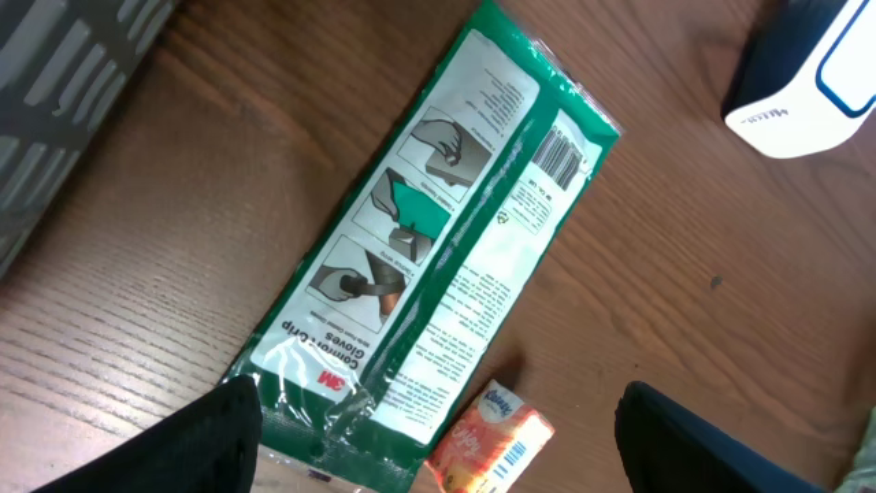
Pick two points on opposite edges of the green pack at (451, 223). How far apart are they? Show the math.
Real span ≈ 30.5 cm
Opposite edges: (298, 460), (556, 63)
Span in pixels = √((556 - 298)² + (460 - 63)²) = 473 px
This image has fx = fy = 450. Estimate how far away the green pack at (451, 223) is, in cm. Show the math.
Distance = focal length × real span / span in pixels = 450 × 30.5 / 473 = 29.0 cm
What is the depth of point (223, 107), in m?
0.24
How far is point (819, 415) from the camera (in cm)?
47.7
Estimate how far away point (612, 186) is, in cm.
34.5
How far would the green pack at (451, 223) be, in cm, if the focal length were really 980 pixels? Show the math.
Distance = focal length × real span / span in pixels = 980 × 30.5 / 473 = 63.2 cm
